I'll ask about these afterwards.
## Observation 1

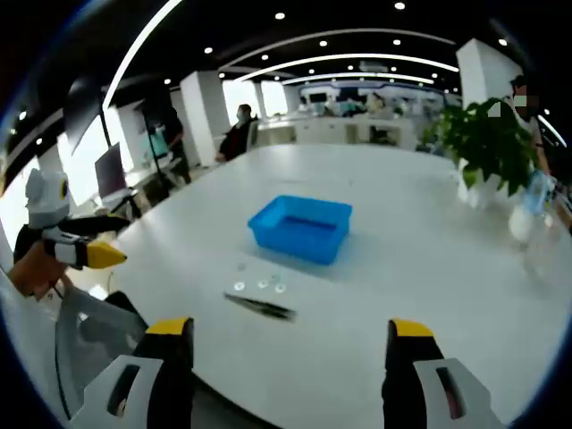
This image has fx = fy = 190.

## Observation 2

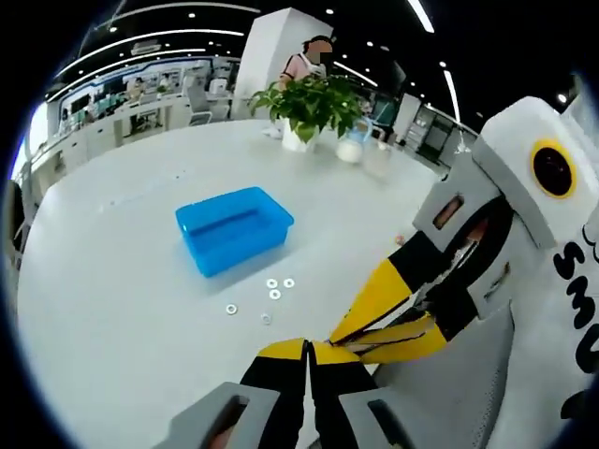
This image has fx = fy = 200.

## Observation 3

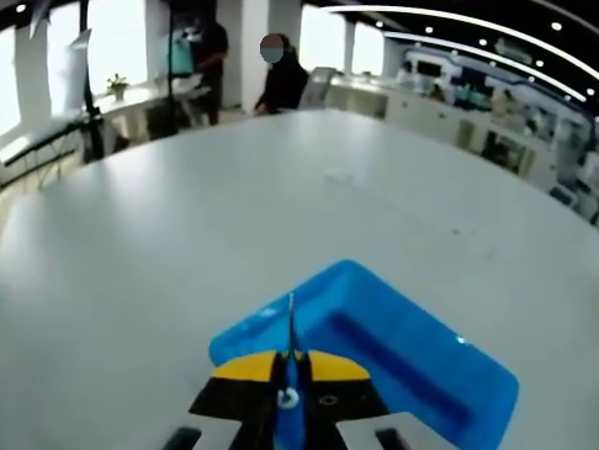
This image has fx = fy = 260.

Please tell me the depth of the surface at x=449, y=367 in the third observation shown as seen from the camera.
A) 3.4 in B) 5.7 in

B) 5.7 in

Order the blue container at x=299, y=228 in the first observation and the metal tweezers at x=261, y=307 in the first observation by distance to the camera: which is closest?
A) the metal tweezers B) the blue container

A) the metal tweezers

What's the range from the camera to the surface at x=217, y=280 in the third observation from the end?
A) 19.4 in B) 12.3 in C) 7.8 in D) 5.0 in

B) 12.3 in

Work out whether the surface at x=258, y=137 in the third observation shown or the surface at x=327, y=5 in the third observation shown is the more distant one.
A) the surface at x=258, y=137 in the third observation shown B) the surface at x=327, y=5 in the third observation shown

B) the surface at x=327, y=5 in the third observation shown

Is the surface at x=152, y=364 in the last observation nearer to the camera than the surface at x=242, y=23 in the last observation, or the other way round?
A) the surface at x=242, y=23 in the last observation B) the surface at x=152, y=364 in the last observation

B) the surface at x=152, y=364 in the last observation

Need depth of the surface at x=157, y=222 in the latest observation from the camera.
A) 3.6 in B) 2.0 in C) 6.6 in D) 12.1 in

D) 12.1 in

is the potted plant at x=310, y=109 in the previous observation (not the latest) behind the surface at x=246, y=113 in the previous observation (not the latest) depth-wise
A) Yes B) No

B) No

